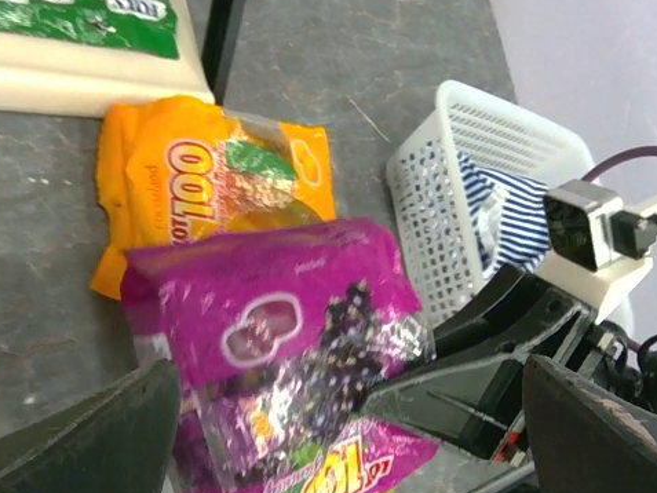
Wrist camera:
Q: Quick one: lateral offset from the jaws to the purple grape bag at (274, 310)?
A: left by 34 mm
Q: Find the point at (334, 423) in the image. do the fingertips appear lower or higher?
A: higher
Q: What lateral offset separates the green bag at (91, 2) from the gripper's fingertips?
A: left by 160 mm
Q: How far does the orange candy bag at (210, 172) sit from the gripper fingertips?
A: about 256 mm
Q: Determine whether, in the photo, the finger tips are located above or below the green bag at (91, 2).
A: below
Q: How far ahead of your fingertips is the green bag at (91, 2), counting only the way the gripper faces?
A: about 294 mm
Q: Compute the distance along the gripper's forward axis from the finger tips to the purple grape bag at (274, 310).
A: about 84 mm
